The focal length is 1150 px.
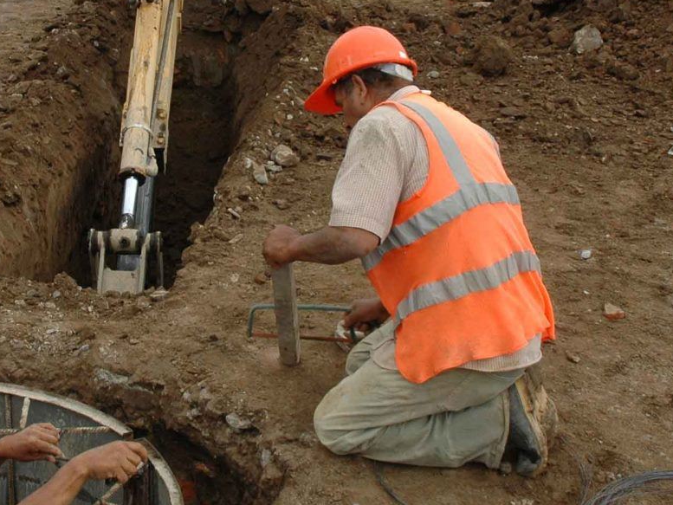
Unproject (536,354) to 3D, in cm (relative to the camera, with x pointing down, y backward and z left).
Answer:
(30, -356, -60)

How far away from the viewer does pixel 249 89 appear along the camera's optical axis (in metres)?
7.73

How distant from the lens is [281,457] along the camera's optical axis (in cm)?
375

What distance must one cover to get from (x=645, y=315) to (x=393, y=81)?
173 cm

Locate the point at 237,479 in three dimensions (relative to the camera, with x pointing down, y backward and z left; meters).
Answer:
(0.76, -3.96, 0.34)

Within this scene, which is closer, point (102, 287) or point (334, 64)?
point (334, 64)

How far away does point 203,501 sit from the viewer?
419 cm

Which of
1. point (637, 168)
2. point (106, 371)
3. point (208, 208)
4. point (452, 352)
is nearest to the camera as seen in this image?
point (452, 352)

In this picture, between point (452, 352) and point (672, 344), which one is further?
point (672, 344)

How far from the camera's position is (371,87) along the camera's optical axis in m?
3.54

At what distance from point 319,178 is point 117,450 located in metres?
2.81

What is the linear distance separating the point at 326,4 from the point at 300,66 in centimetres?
115

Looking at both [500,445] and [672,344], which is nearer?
[500,445]

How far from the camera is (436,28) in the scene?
305 inches

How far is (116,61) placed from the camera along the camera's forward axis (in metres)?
8.05

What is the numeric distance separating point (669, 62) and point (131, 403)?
14.5 feet

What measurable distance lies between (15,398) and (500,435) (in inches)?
67.6

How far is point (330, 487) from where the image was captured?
357cm

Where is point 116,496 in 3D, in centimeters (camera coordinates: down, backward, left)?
(87, -417, 79)

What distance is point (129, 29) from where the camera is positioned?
27.8 feet

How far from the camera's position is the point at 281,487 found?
370cm

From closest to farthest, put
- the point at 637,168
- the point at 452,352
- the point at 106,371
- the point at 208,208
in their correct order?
the point at 452,352
the point at 106,371
the point at 637,168
the point at 208,208

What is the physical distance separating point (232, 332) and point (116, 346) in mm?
441
